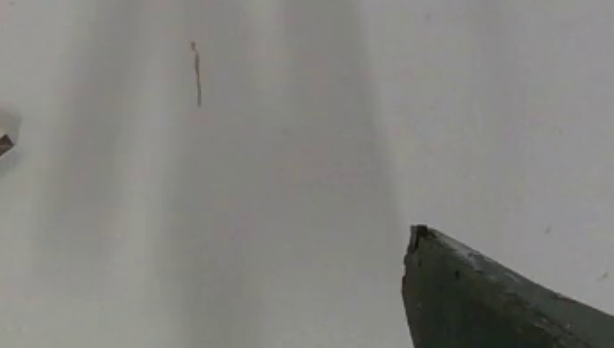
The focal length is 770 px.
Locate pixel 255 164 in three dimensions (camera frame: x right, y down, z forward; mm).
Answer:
(-17, -3, 241)

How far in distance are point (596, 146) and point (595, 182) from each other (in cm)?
1.2

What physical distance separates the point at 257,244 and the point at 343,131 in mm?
46

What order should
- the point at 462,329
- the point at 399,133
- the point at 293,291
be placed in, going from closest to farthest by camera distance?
the point at 462,329 < the point at 293,291 < the point at 399,133

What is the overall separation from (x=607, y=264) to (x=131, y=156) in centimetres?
14.1

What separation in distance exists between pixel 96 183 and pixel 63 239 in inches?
0.80

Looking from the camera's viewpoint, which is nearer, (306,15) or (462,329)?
(462,329)

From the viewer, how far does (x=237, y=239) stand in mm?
230

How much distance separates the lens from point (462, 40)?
0.862 ft

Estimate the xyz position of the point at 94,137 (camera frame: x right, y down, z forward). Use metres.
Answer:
(-0.069, -0.012, 0.243)

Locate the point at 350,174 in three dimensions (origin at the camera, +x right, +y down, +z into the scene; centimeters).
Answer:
(1.2, 0.0, 24.0)

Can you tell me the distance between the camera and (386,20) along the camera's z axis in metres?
0.266

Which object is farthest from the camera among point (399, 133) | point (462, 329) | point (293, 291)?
point (399, 133)

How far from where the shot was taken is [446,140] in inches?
9.70

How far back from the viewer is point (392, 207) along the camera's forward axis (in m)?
0.236

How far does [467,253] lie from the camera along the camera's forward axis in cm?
13.3

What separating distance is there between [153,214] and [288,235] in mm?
41

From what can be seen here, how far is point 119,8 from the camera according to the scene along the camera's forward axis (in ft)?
0.873

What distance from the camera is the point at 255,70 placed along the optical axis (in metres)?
0.256

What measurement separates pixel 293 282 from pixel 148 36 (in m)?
0.100

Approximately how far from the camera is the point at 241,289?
223 mm

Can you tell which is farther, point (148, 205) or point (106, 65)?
point (106, 65)
